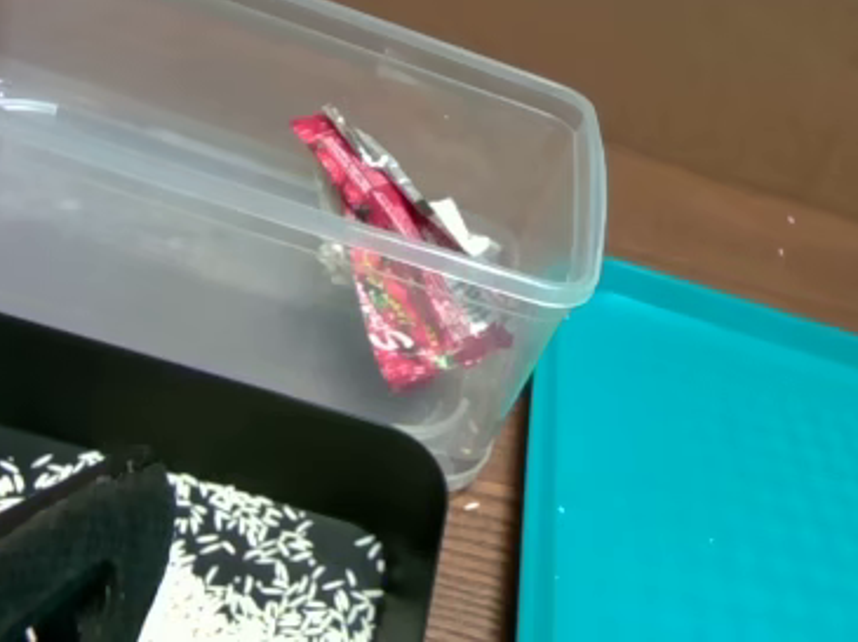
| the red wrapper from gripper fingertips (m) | 0.162 |
